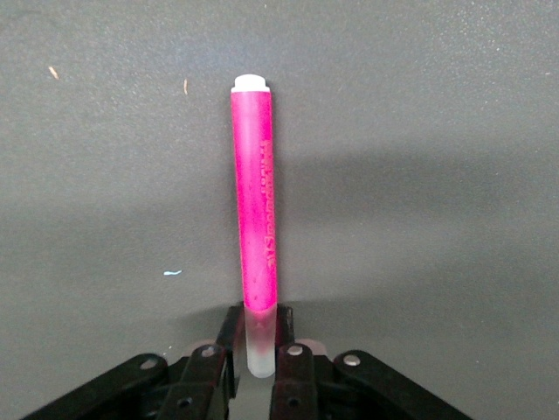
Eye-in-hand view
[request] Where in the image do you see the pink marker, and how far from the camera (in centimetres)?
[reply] <255, 201>, 14.1cm
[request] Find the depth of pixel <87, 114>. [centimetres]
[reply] Approx. 14.5cm
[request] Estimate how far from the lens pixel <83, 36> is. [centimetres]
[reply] Approx. 13.8cm
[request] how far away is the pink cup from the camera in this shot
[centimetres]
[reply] This photo doesn't show any pink cup.
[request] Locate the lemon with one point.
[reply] I don't see any lemon in this image.
